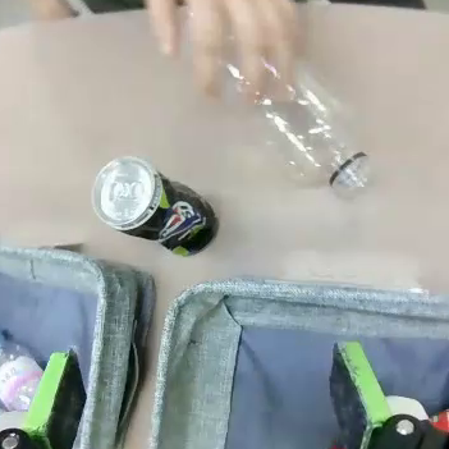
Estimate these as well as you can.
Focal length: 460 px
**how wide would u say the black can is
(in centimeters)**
The black can measures 5.0 cm across.

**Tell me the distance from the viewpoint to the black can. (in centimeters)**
The estimated depth of the black can from the camera is 33.0 cm.

